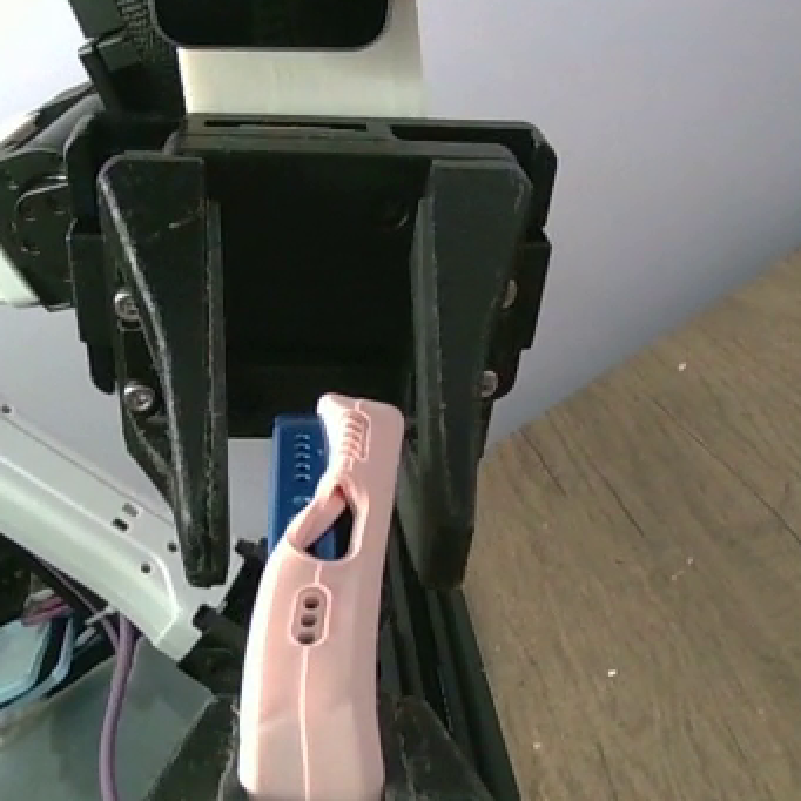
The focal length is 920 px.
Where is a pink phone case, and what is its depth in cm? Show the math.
Position in the image: (308, 708)
Edges: (243, 687), (374, 691)
Size in the image = √((374 - 243)² + (691 - 687)²) = 131 px
Physical size ≈ 1.1 cm
Depth = focal length · physical size / size in the image = 920 · 1.1 / 131 = 7.7 cm
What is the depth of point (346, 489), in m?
0.10
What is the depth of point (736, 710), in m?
0.42
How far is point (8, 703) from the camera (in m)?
0.84
